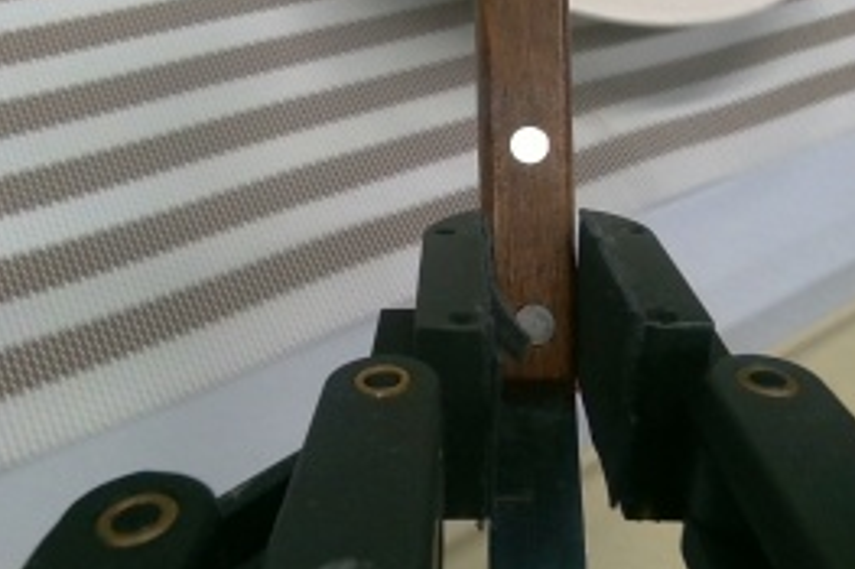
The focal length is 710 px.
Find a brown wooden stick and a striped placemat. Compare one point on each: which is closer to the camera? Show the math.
Brown wooden stick: pixel (531, 34), depth ≈ 10.3 cm
Striped placemat: pixel (167, 47), depth ≈ 20.5 cm
Comparison: 10.3 < 20.5
Closer to the camera: brown wooden stick
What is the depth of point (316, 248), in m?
0.191
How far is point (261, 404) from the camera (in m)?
0.170
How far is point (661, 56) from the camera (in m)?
0.254
